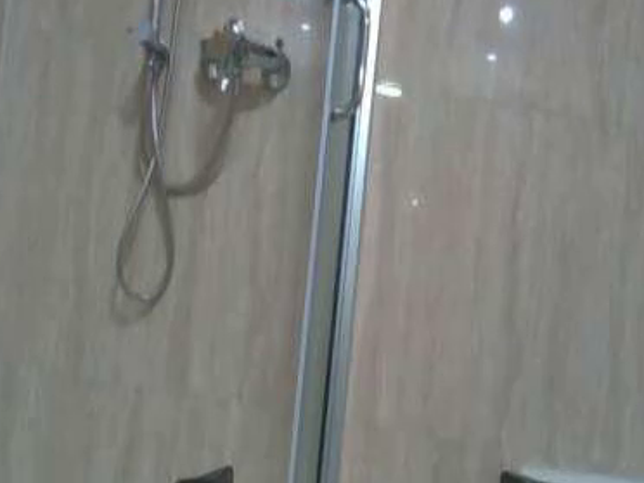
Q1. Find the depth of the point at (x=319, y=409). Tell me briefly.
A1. 0.87 m.

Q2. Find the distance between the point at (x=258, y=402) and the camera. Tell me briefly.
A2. It's roughly 1.26 m from the lens.

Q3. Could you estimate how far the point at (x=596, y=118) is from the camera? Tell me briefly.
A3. 1.31 m, roughly.

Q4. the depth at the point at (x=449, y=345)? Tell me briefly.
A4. Around 1.27 m.

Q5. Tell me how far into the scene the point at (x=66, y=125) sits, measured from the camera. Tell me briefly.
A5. Somewhere near 1.32 m.

